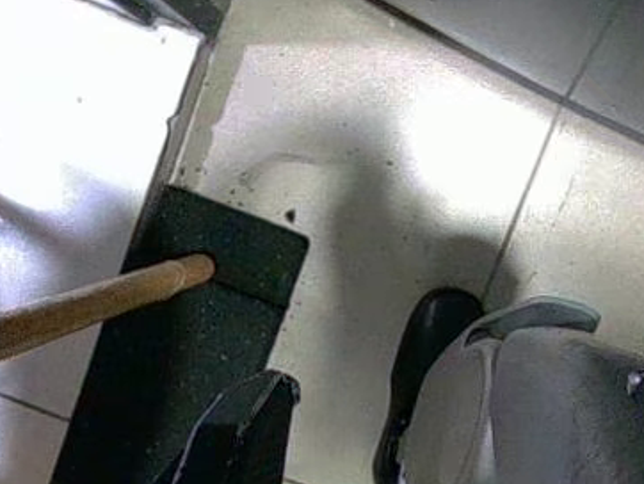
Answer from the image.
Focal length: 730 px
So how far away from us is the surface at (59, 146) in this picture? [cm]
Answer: 60.0 centimeters.
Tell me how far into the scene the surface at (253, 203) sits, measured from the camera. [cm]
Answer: 62.0 centimeters.
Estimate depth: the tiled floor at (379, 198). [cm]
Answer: 61.2 centimeters.
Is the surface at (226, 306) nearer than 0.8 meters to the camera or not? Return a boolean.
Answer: True
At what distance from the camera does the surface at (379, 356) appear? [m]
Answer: 0.618 meters.
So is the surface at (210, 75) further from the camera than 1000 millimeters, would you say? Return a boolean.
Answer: False
